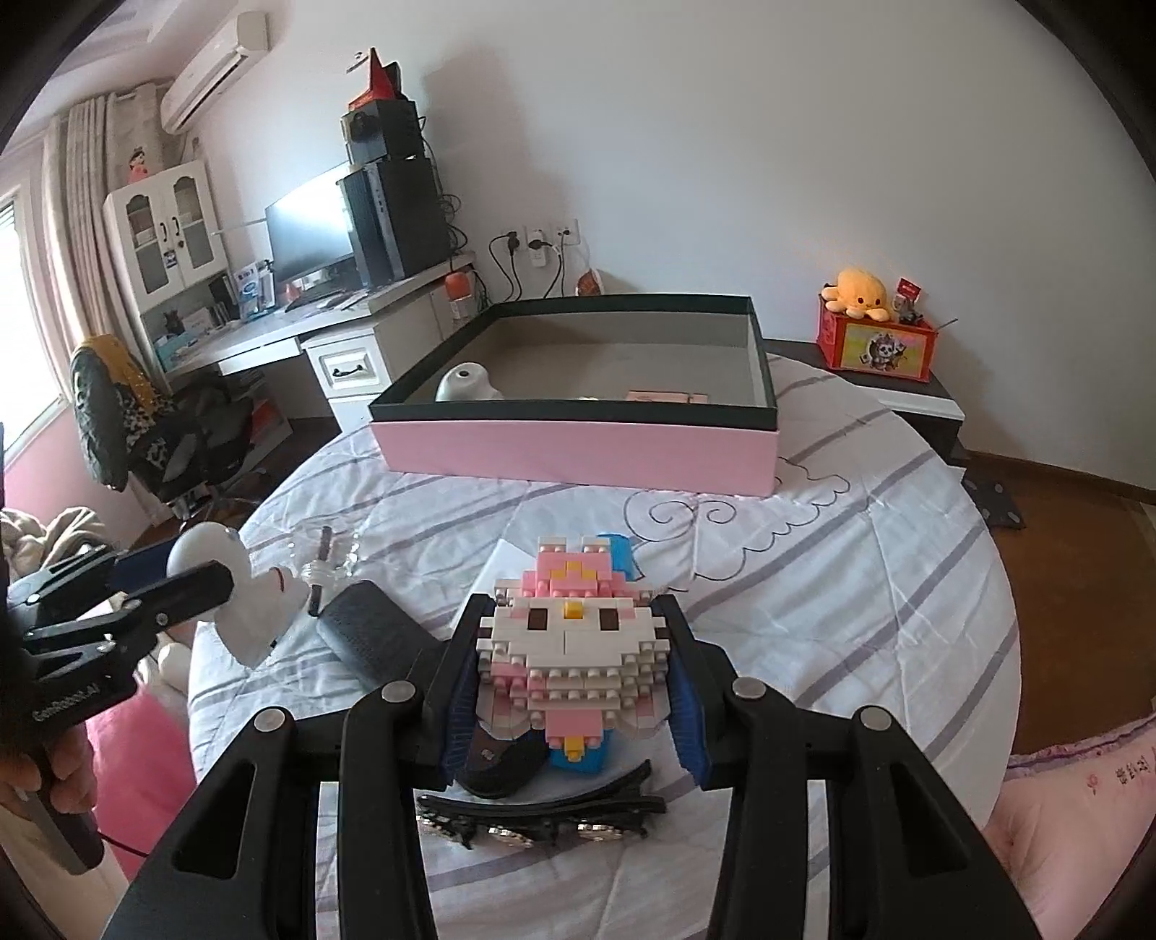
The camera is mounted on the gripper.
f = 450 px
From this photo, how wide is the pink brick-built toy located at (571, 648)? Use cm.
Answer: 4.1 centimetres
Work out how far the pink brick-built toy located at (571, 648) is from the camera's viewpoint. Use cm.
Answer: 8.9 centimetres
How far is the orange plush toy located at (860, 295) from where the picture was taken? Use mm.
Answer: 858 millimetres
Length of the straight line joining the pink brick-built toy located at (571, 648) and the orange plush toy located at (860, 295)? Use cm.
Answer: 118.8 centimetres
